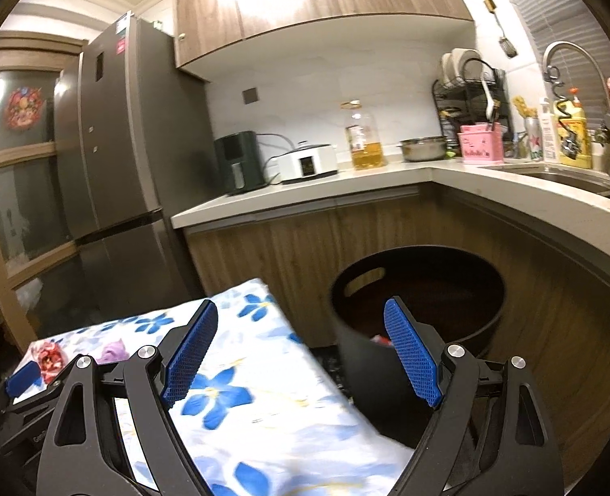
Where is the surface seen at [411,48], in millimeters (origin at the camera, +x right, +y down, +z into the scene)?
(624, -1140, 965)

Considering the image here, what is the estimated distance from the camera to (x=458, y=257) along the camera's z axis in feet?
1.027

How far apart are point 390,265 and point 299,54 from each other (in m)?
1.322

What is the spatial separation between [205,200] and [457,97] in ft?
4.874

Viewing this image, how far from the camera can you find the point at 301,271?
0.903 m

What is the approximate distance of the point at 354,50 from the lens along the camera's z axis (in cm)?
102.8

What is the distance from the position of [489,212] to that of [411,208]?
1.160 feet

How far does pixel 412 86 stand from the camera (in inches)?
41.88

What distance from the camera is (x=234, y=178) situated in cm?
107.4

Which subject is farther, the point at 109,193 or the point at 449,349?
the point at 109,193

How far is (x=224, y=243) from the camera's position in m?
0.903

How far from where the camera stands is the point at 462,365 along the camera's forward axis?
6.3 cm

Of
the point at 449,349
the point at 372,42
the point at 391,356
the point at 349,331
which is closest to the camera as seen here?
the point at 449,349

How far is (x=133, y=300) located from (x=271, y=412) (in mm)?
1032

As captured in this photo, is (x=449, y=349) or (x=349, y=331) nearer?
(x=449, y=349)

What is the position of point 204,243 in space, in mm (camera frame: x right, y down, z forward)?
(-395, -15, 913)

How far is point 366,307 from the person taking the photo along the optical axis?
0.379 m

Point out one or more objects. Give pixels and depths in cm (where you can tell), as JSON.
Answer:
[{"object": "red wrapper", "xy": [49, 358]}, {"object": "L-shaped kitchen counter", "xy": [345, 187], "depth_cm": 76.9}, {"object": "oil bottle", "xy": [363, 143], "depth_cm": 101.7}, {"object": "black round bin", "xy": [417, 300], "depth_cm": 37.7}]
